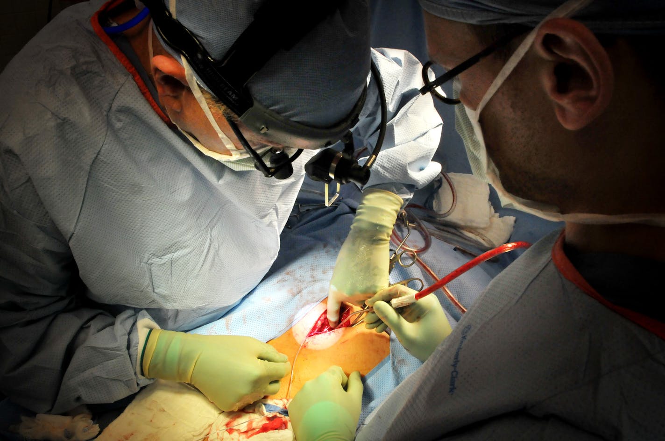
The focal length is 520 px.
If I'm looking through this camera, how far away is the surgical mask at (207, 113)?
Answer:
52.5 centimetres from the camera.
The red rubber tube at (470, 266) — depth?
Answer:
Approximately 62.2 centimetres.
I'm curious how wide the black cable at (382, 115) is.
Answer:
0.7 centimetres, roughly.
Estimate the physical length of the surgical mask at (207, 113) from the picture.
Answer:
I'd put the surgical mask at (207, 113) at 19.0 centimetres.
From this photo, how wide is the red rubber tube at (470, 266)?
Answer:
roughly 0.9 centimetres
